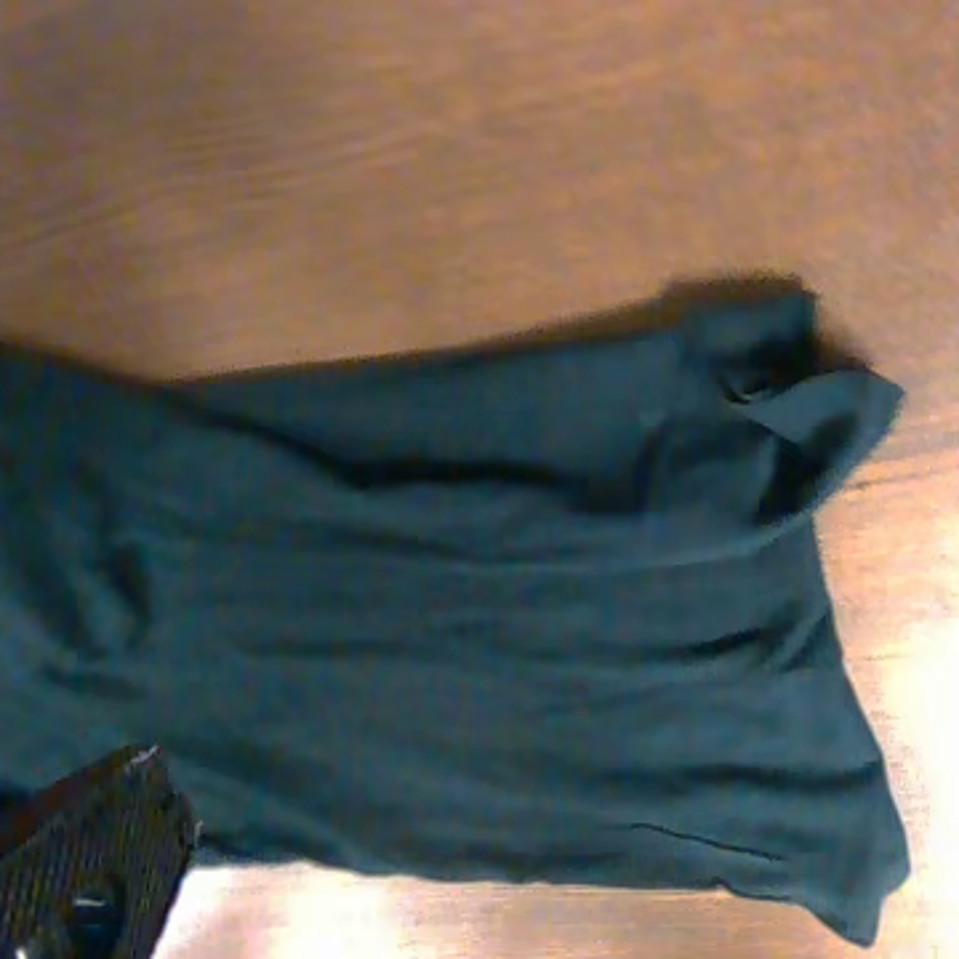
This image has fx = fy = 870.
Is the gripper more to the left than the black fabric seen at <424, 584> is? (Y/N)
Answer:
N
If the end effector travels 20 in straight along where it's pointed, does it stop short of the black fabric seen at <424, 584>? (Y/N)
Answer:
N
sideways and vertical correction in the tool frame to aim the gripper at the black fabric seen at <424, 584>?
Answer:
left 2.9 in, down 5.4 in
